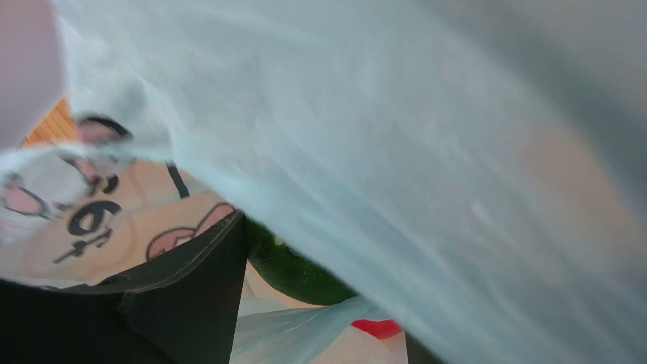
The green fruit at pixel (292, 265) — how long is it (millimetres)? 43
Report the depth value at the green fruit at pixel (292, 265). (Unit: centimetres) 12.4
